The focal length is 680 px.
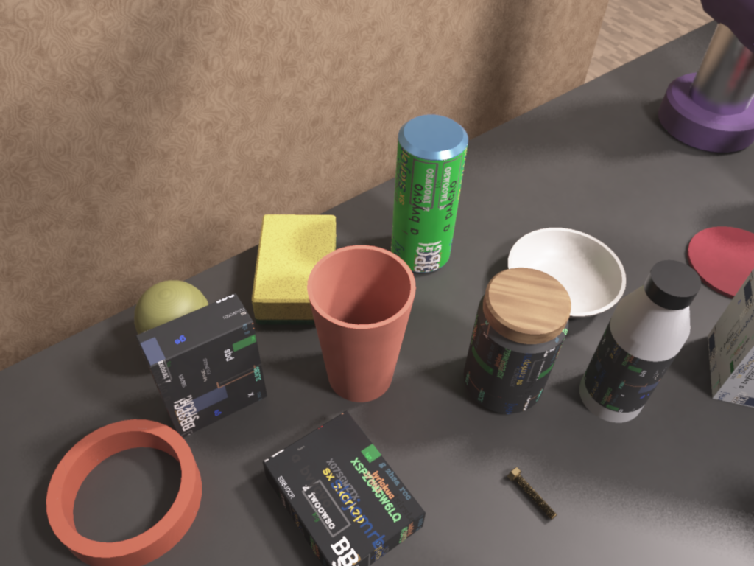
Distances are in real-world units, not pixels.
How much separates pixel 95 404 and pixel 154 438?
0.221ft

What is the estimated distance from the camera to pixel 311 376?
0.526 m

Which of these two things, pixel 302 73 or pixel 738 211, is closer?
pixel 738 211

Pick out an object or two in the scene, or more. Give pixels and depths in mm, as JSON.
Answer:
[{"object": "can", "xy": [427, 190], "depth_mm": 520}, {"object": "bowl", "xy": [573, 267], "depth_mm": 602}]

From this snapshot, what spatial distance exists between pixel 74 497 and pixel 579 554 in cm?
33.9

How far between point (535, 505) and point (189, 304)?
28.6 cm

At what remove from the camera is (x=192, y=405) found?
46.9 centimetres

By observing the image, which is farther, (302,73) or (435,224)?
(302,73)

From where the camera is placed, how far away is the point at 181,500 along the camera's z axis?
0.436 m

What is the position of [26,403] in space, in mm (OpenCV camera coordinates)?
(-260, 90, 505)

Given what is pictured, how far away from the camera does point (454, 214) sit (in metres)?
0.557

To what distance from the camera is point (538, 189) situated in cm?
67.2

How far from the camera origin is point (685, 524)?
18.08 inches

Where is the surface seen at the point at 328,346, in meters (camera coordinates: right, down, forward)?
(-0.033, 0.043, 0.459)

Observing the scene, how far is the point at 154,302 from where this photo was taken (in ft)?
1.639

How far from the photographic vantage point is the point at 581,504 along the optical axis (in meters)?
0.466

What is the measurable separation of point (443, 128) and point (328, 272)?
0.475 ft

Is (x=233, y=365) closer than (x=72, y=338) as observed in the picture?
Yes
